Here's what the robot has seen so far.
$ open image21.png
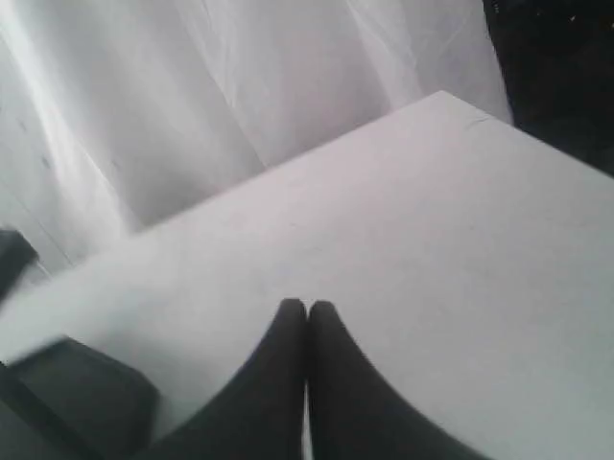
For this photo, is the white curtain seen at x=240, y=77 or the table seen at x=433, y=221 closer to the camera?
Should be the table.
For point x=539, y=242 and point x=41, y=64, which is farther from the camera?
Looks like point x=41, y=64.
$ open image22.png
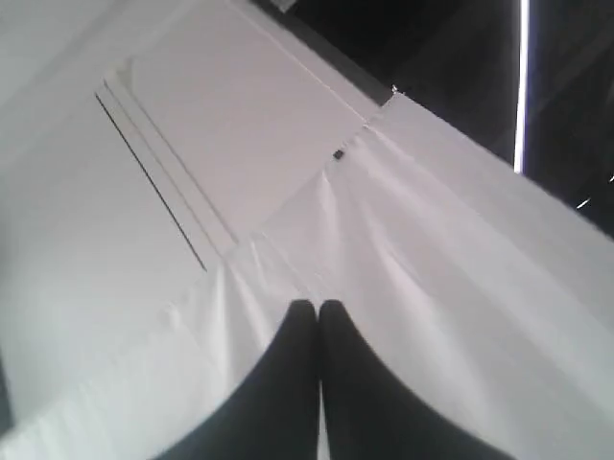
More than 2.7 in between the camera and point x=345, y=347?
yes
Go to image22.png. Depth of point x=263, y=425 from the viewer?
2.6 in from the camera.
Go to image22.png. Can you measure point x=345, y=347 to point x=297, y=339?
Best guess: 0.4 in.
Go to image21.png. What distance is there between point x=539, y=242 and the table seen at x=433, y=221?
I get 3.9 in.
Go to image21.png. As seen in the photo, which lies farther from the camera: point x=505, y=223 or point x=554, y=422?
It would be point x=505, y=223.
